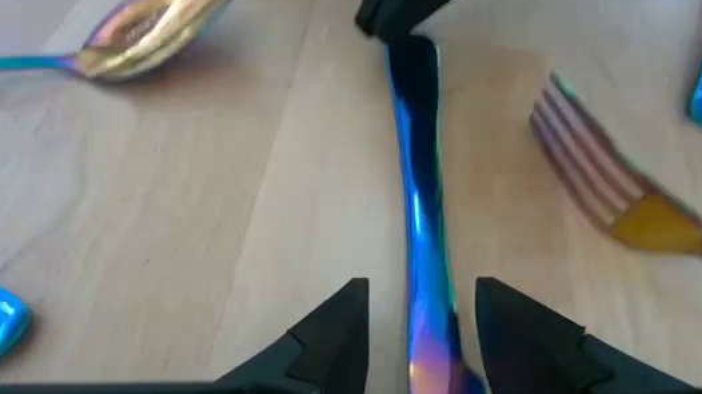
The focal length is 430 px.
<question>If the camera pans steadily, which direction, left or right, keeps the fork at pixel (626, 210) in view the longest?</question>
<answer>Right</answer>
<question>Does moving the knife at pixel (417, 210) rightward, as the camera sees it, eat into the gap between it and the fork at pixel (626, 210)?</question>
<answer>Yes</answer>
